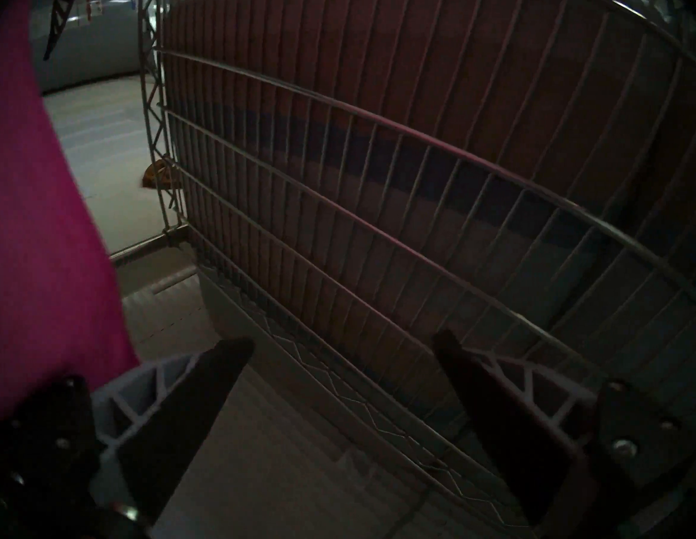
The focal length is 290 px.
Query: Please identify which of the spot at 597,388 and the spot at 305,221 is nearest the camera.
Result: spot at 597,388
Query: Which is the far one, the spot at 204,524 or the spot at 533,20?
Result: spot at 204,524
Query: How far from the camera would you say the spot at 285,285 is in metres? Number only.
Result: 0.344
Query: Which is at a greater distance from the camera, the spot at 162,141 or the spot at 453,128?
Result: spot at 162,141
